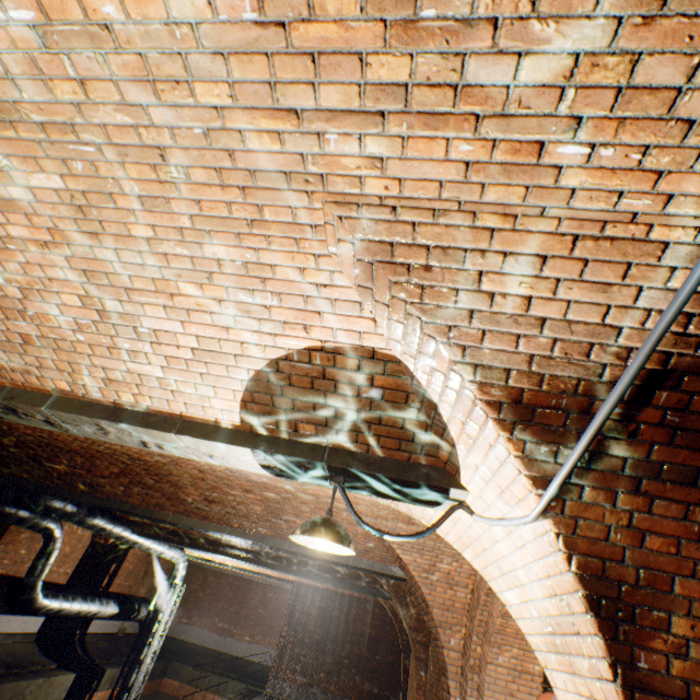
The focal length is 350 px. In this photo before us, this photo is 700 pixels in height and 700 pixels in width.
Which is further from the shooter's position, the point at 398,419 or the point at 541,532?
the point at 398,419

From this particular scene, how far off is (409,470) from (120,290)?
2268 millimetres

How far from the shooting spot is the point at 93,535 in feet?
51.3

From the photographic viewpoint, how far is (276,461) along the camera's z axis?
9.20 ft

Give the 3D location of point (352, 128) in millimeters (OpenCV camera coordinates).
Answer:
(10, -798, 1261)

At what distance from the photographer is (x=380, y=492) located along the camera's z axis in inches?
113

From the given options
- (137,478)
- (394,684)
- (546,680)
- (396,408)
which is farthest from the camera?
(394,684)

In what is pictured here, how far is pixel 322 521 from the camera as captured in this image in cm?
244

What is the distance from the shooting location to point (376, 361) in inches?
82.0

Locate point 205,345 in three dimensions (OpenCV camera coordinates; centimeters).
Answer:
(-96, -3, 231)

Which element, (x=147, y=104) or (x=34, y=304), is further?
(x=34, y=304)

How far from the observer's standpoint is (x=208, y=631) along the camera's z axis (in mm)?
21703

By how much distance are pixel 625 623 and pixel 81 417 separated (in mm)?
3955

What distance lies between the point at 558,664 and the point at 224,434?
2.71 m

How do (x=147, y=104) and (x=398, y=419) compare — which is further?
(x=398, y=419)

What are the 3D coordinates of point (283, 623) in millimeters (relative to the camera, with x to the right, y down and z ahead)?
(-2620, 10849, 13859)

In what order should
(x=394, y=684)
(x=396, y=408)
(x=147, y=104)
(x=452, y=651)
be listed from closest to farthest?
(x=147, y=104)
(x=396, y=408)
(x=452, y=651)
(x=394, y=684)

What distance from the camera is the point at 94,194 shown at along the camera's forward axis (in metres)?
1.72

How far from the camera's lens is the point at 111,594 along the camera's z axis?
56.5 ft

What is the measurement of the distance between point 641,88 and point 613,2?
0.24 metres

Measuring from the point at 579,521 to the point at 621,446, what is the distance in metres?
0.44

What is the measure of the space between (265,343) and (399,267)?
1.02m

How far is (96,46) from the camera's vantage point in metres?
1.23
